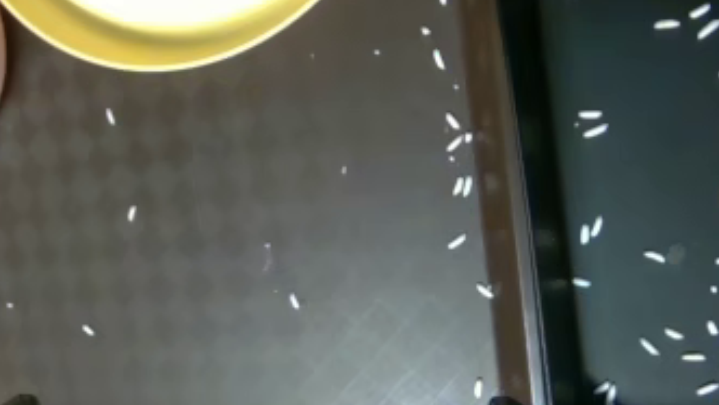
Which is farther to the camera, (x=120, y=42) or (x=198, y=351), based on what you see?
(x=198, y=351)

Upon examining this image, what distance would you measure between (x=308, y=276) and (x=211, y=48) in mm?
88

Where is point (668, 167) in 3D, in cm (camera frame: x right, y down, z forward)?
(9.0, -1.0, 22.4)

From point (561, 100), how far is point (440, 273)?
68 mm

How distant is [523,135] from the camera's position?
0.223 metres

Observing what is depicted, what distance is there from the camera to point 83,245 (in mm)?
278

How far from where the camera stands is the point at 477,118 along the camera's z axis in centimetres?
23.2

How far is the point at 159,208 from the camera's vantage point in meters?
0.267

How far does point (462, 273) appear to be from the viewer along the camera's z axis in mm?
243

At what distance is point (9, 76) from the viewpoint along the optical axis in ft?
0.901

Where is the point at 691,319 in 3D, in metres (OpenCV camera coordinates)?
(0.099, 0.036, 0.229)

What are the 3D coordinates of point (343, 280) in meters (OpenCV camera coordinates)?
(-0.007, 0.028, 0.253)

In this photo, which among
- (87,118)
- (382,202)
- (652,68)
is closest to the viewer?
(652,68)

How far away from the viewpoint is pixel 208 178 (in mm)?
259

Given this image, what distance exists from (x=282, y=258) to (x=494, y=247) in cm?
7.5

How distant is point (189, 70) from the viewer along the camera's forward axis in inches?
10.02

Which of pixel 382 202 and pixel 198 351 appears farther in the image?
pixel 198 351

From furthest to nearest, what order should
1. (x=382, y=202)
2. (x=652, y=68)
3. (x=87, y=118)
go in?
(x=87, y=118) > (x=382, y=202) > (x=652, y=68)

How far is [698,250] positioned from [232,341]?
0.160 metres

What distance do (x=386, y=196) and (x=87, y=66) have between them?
128 millimetres

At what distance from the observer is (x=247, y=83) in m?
0.250

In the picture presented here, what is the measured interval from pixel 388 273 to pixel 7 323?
0.175m

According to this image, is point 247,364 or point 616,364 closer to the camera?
point 616,364
